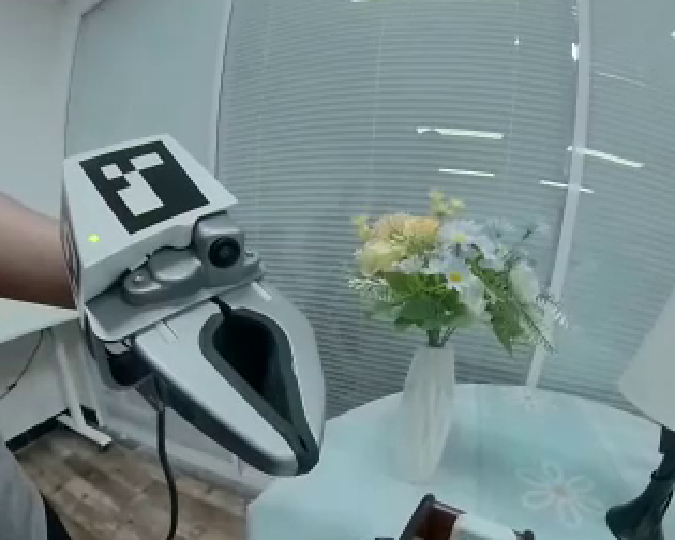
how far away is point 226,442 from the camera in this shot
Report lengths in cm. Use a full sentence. The photo places point 226,442 at a depth of 13.3cm.
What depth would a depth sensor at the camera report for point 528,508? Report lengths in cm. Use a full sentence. From where the picture was taken, point 528,508 is about 31.9cm away.
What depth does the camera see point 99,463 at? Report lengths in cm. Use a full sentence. The camera is separated from point 99,463 by 130.7cm.
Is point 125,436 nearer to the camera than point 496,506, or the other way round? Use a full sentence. Looking at point 496,506 and point 125,436, the camera sits closer to point 496,506.
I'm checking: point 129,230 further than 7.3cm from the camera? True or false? true
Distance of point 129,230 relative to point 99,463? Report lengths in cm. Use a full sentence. The real-world distance between point 99,463 and point 129,230 is approximately 191.0cm.
